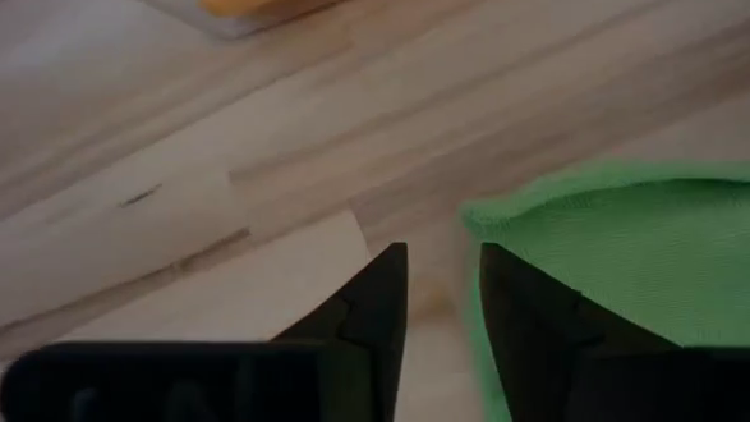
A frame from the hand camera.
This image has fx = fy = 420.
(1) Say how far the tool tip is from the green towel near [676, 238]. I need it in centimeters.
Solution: Approx. 11.5 centimeters
